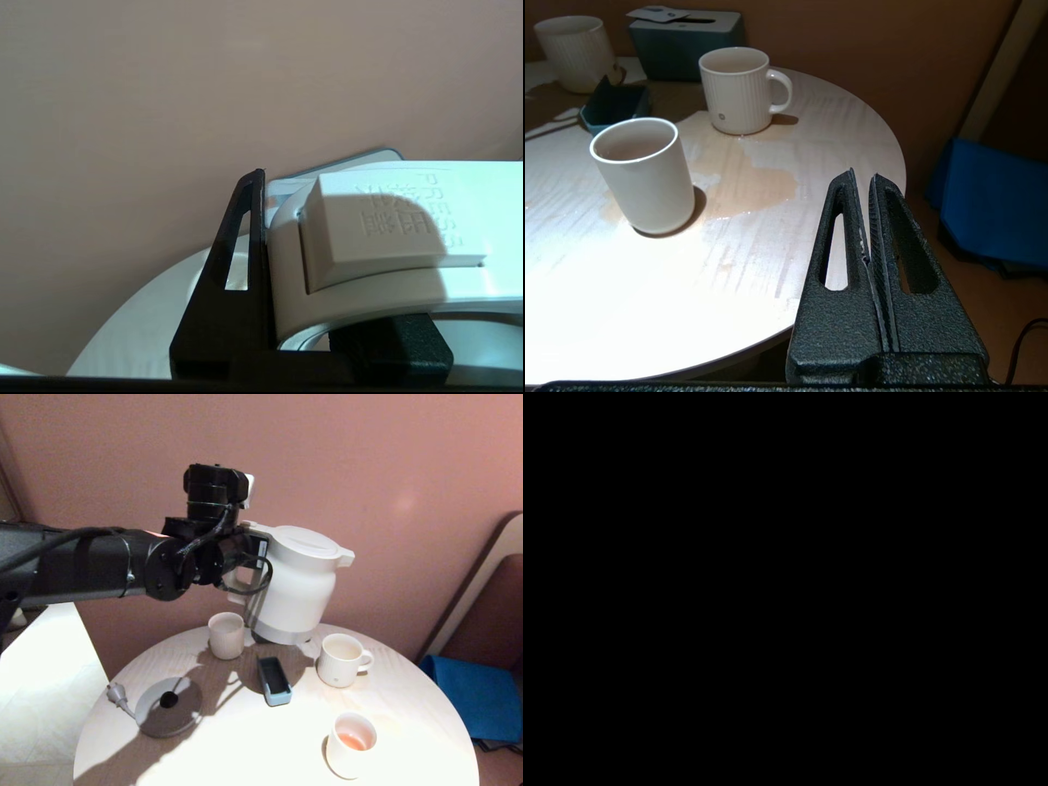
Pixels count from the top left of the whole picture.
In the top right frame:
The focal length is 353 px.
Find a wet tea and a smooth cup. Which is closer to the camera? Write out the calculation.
Wet tea: pixel (756, 190), depth ≈ 42.1 cm
Smooth cup: pixel (644, 175), depth ≈ 30.4 cm
Depths: 30.4 < 42.1
Closer: smooth cup
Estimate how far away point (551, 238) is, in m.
0.351
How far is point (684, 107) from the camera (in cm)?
55.9
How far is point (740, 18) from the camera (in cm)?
62.3
